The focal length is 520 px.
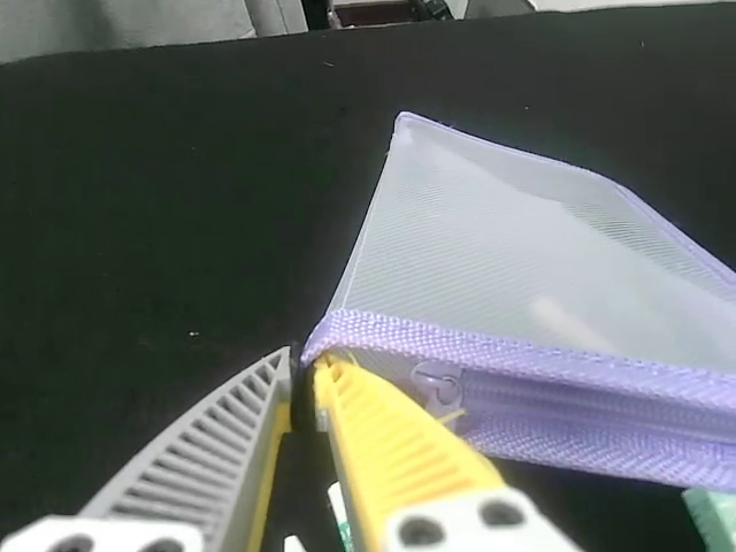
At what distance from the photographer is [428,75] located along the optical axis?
349 mm

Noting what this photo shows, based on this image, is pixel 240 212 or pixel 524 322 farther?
pixel 240 212

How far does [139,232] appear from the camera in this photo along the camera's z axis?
0.866 feet

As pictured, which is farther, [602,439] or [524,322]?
[524,322]

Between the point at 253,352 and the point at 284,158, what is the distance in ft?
0.402

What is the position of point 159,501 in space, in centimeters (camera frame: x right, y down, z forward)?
(-2.9, 3.5, 7.8)

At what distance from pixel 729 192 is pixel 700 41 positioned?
158mm

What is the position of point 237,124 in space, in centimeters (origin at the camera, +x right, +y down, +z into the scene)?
(-7.1, -8.7, 31.5)

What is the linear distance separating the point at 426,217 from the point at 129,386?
14.5 centimetres

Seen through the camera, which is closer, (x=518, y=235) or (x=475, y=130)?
(x=518, y=235)

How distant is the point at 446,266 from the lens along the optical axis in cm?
21.2

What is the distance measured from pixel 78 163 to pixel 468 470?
11.20 inches

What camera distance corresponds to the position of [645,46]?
1.239 ft

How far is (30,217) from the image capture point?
26.7cm

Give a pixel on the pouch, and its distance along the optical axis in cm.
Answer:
(518, 266), 21.9 cm

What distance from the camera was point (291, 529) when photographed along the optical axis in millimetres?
187

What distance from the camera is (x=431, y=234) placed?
0.743 feet

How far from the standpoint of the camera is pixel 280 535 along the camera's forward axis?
0.608 ft
